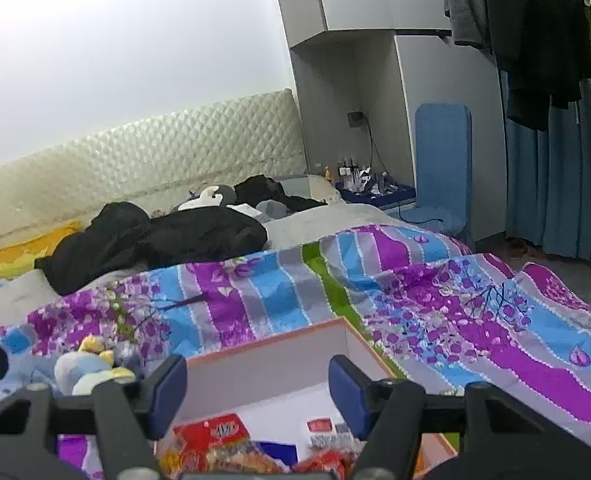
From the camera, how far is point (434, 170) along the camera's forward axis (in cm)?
183.2

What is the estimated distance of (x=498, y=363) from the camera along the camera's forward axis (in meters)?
0.60

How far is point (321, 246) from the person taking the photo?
0.96 m

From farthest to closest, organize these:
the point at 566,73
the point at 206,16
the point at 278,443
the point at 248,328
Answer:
1. the point at 206,16
2. the point at 566,73
3. the point at 248,328
4. the point at 278,443

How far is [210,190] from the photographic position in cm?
172.3

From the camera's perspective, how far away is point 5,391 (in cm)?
58.8

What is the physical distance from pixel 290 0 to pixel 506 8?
1.21 metres

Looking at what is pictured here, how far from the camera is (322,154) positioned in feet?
7.37

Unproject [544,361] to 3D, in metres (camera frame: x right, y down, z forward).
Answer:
(0.433, 0.198, 0.575)

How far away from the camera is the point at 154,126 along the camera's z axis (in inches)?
75.55

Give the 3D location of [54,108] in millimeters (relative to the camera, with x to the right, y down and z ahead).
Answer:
(-1245, -723, 1769)

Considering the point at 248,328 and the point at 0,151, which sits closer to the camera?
the point at 248,328

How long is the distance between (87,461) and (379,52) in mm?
2082

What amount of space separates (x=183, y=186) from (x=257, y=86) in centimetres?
68.3

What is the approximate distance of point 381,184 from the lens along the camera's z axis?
2126 millimetres

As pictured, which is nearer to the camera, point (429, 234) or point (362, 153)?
point (429, 234)

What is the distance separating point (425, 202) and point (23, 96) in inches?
85.50
